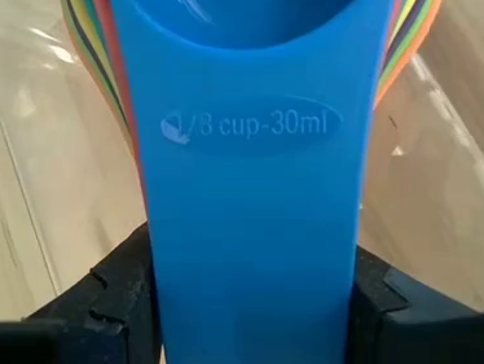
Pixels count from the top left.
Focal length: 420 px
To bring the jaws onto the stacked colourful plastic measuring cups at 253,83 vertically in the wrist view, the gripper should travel 0.045 m up.
